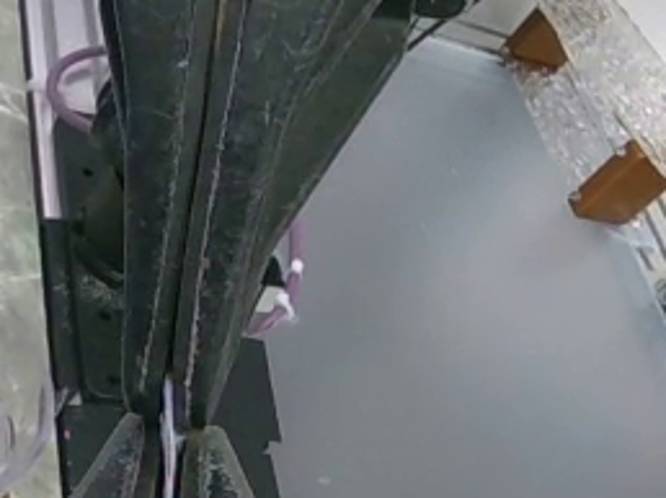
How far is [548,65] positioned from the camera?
3.007 feet

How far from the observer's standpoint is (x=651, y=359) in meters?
0.784

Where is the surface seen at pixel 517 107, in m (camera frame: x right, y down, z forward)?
(0.158, -0.122, 0.911)

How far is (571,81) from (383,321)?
0.353 metres

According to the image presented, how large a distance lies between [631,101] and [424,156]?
17.6 cm

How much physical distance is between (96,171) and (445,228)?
27.2 centimetres

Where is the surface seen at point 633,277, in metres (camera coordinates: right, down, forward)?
(0.239, 0.024, 0.842)

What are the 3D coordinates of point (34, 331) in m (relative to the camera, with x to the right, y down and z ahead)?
(-0.156, 0.043, 0.515)

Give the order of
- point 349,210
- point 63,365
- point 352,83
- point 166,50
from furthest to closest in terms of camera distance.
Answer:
point 349,210 → point 63,365 → point 352,83 → point 166,50

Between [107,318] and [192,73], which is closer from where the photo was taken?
[192,73]

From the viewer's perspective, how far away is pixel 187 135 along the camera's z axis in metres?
0.118

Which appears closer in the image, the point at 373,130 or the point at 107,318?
the point at 107,318

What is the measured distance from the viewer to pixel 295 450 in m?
0.552

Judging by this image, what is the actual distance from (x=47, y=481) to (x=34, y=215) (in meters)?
0.164

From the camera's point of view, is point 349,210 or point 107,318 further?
point 349,210

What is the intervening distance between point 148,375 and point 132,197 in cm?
2.2

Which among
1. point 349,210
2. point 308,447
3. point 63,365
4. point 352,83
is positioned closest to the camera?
point 352,83

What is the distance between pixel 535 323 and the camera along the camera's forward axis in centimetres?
73.6

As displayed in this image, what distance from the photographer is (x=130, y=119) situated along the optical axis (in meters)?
0.118

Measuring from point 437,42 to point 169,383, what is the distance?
2.652ft

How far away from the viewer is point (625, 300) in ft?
2.672

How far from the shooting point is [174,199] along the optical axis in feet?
0.392

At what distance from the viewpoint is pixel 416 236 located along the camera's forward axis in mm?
727
